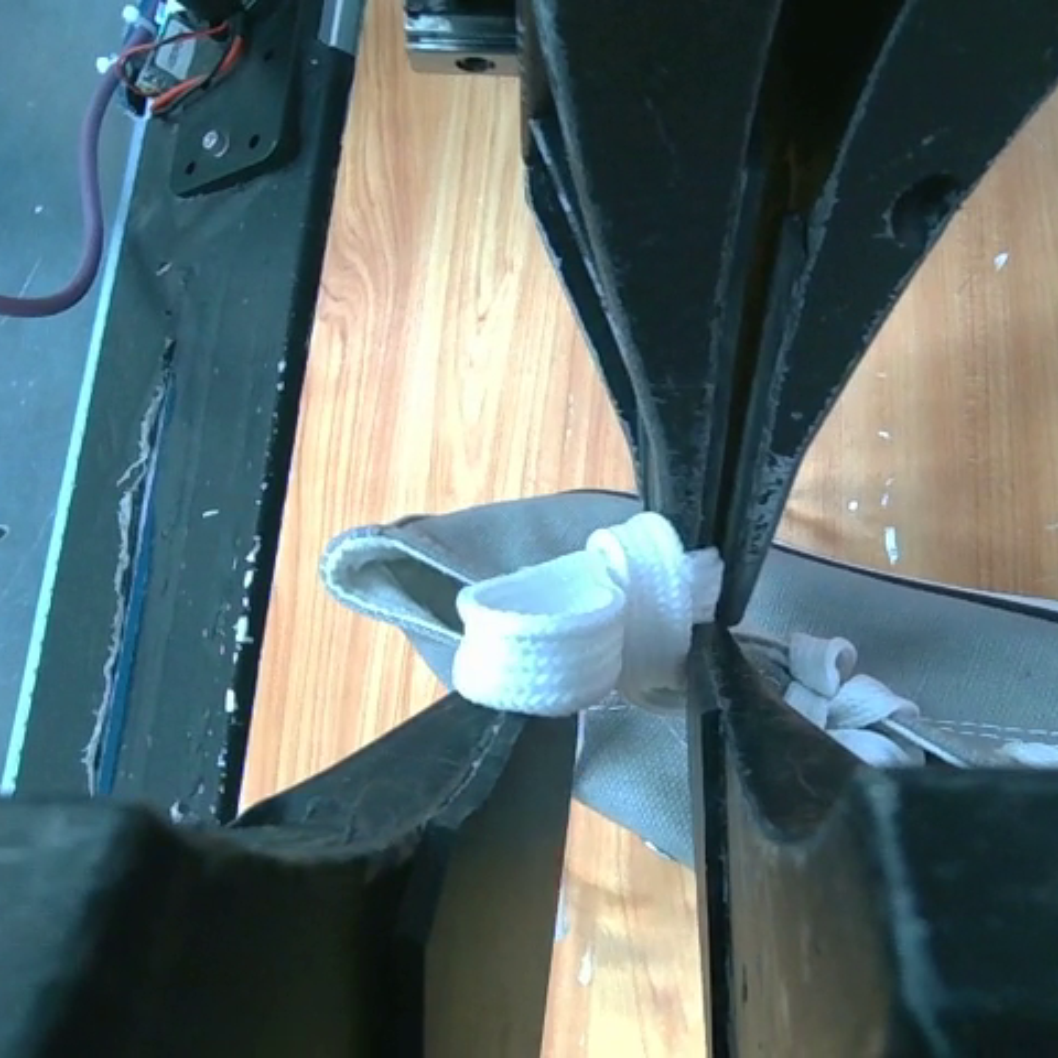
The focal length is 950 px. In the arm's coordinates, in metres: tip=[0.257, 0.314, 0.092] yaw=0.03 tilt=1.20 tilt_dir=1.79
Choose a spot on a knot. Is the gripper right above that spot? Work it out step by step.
Knot: pixel (576, 627)
Where the gripper would land: (800, 687)
Gap right in the image ≈ 0.017 m (as if seen from straight overhead; perspective puts the point's pixel left of the landing spot)
Gap up in the image ≈ -0.006 m (as if seen from straight overhead; perspective puts the point's pixel above the landing spot)
Image right, in the arm's axes = (cos(yaw), sin(yaw)) = (cos(0.03), sin(0.03)) = (1.000, 0.030)
Image up, in the arm's axes = (-sin(yaw), cos(yaw)) = (-0.030, 1.000)
Move = gap right · image right + gap up · image up = 0.017 · (1.000, 0.030) + (-0.006) · (-0.030, 1.000) = (0.017, -0.005) m
New position = tip + move = (0.257, 0.314) + (0.017, -0.005) = (0.274, 0.309) m
Distance to move = √(0.017² + (-0.005)²) = 0.018 m
Lined up (within 0.02 m)? 0.018 < 0.02, so yes
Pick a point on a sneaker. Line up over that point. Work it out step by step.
Sneaker: pixel (1050, 684)
Where the gripper would land: (800, 687)
Gap right in the image ≈ 0.057 m
Gap up in the image ≈ -0.006 m
Image right, in the arm's axes = (cos(yaw), sin(yaw)) = (cos(0.03), sin(0.03)) = (1.000, 0.030)
Image up, in the arm's axes = (-sin(yaw), cos(yaw)) = (-0.030, 1.000)
Move = gap right · image right + gap up · image up = 0.057 · (1.000, 0.030) + (-0.006) · (-0.030, 1.000) = (0.057, -0.004) m
New position = tip + move = (0.257, 0.314) + (0.057, -0.004) = (0.314, 0.310) m
Distance to move = √(0.057² + (-0.004)²) = 0.057 m
Lined up before the move (within 0.02 m)? 0.057 ≥ 0.02, so no
